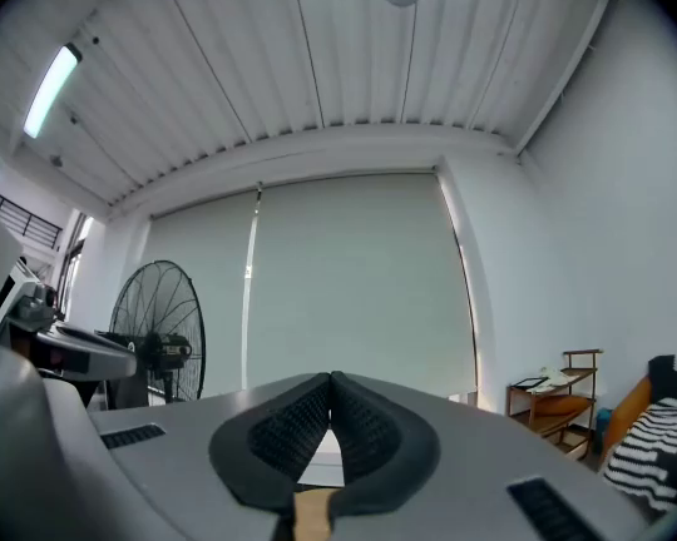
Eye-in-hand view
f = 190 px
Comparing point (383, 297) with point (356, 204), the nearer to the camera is point (383, 297).
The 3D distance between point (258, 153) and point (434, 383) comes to 2.6 metres.
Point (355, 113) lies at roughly 1.5 metres from the camera.
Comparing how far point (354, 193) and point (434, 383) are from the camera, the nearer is point (434, 383).
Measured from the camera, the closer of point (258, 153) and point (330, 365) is point (330, 365).
